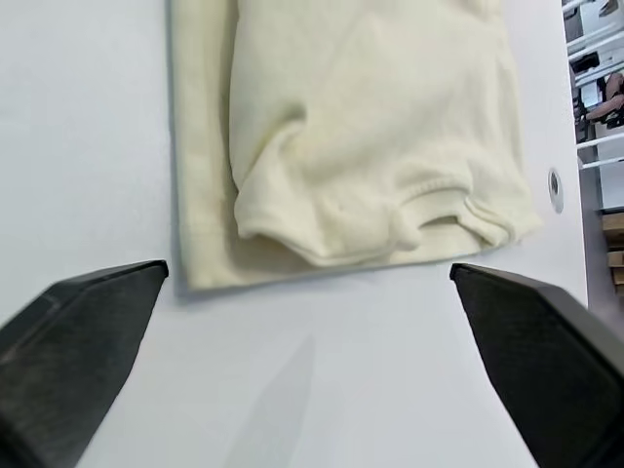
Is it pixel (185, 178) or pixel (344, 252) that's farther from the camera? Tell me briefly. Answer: That's pixel (344, 252).
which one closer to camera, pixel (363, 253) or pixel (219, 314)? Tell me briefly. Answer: The closer one is pixel (219, 314).
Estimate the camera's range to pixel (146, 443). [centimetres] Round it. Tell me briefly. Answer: Looks like 10 cm.
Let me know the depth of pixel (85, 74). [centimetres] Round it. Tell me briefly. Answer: About 10 cm.
